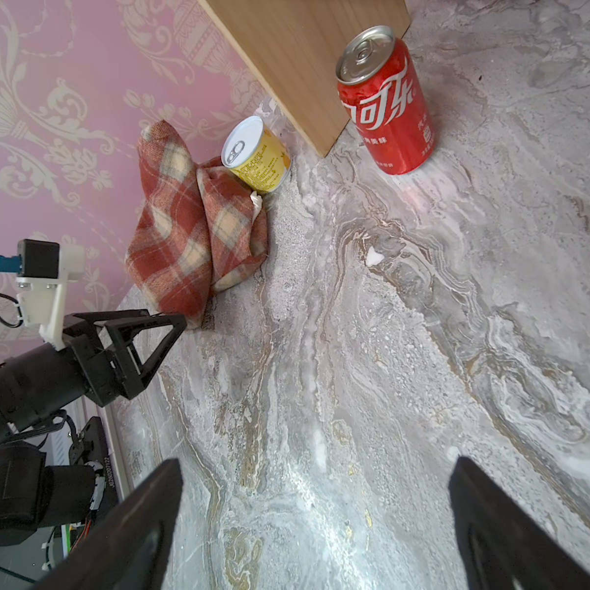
The along-axis distance from the fingertips to the cloth @ (197, 249) works out to 0.36 m.
From the hand's current position, the cloth @ (197, 249) is to the left.
Aiming the tool tip at the red cola can without moving forward requires 0.05 m to the right and 0.10 m up.
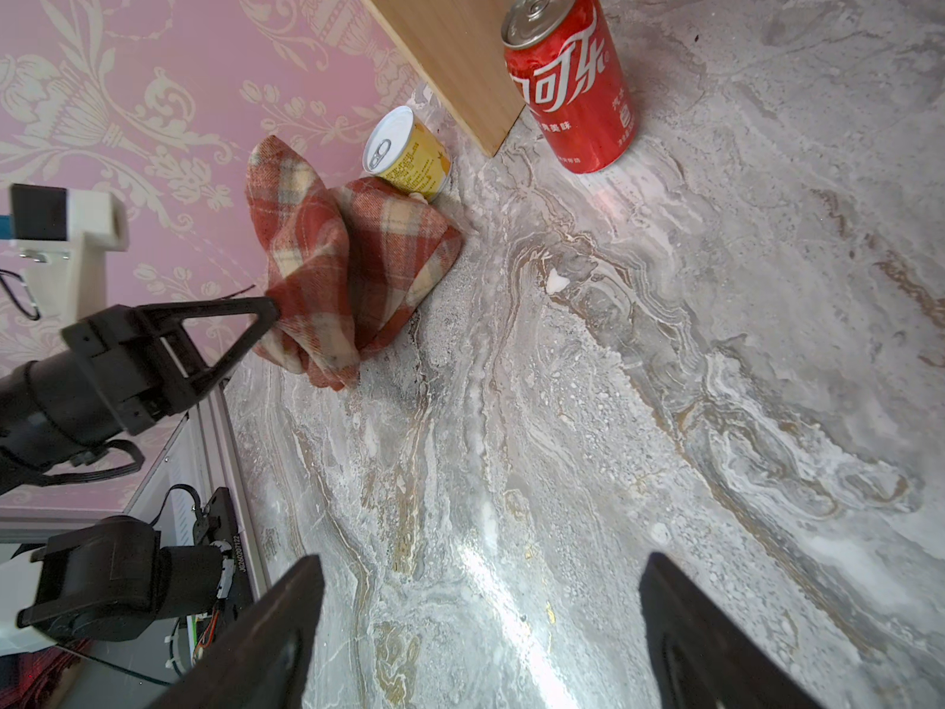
The along-axis distance from the fingertips to the red cola can works out to 0.23 m.
From the hand's current position, the red cola can is to the right.
